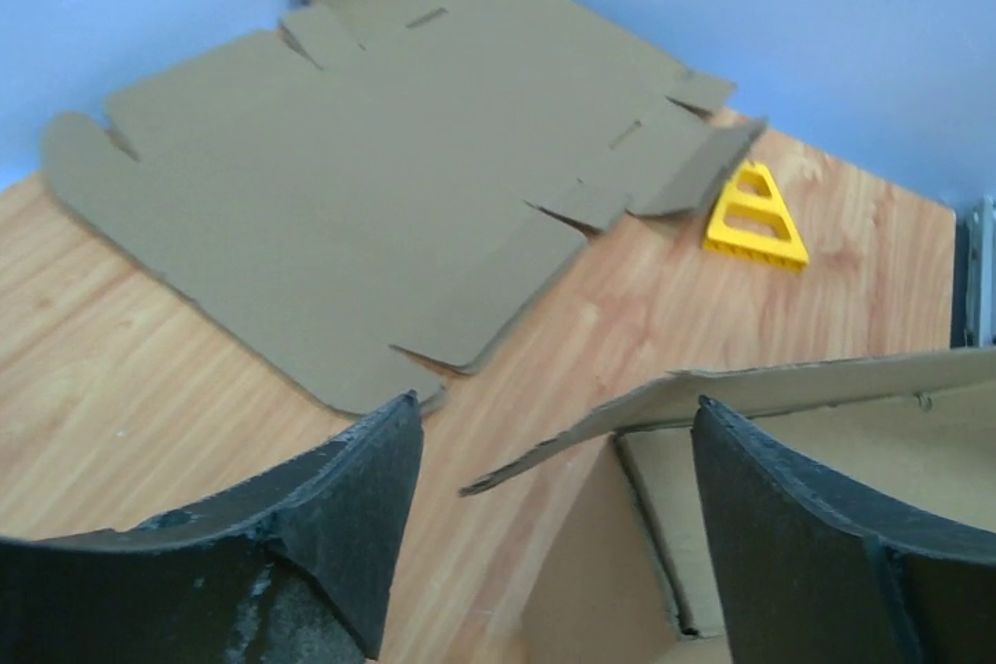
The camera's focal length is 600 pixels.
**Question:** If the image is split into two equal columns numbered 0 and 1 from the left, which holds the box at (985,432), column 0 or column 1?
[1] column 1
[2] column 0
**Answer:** [1] column 1

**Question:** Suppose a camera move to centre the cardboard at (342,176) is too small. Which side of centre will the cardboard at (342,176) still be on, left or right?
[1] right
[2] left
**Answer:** [2] left

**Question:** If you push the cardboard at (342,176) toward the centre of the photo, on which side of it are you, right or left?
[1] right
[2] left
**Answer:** [2] left

